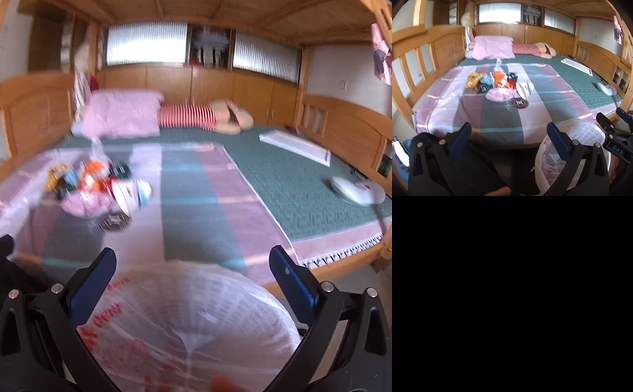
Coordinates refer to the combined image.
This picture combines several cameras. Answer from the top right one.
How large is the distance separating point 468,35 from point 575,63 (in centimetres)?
162.6

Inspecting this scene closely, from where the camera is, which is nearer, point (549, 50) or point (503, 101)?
point (503, 101)

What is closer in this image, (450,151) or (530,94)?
(450,151)

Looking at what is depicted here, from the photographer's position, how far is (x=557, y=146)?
75 mm

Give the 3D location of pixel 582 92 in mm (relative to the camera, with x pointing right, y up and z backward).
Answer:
(531, 34, -510)

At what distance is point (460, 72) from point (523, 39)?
119.2 centimetres

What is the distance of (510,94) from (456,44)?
892 mm

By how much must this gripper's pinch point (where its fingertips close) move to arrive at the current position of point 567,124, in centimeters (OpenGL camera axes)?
(18.7, -5.2, -10.9)

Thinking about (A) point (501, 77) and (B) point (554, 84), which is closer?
(A) point (501, 77)

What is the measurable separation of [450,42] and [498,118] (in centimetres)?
86.2

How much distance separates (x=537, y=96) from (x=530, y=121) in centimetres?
17.0

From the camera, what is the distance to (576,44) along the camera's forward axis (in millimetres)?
1242

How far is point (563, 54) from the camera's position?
146.9 cm

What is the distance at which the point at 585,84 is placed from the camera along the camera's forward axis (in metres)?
0.611

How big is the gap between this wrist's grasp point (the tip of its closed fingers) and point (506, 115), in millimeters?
239

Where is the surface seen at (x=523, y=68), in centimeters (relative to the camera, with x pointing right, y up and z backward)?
(12.1, 23.0, -73.6)

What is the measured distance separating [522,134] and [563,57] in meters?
1.586

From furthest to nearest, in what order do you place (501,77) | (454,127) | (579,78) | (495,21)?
(495,21) > (579,78) > (501,77) > (454,127)

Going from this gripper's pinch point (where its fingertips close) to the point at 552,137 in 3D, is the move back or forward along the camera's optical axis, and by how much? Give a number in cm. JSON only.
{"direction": "back", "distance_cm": 4.0}

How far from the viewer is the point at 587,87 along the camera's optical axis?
0.572 metres

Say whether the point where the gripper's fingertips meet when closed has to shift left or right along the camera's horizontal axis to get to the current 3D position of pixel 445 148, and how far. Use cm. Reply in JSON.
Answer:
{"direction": "left", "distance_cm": 5.5}

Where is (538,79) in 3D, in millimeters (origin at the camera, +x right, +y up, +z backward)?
(204, 121, -605)

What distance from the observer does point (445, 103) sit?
398 millimetres

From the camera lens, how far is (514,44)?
1.121 m

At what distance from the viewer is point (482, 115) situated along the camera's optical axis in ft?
1.178

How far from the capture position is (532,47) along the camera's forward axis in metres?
1.123

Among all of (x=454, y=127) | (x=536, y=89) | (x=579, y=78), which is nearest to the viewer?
(x=454, y=127)
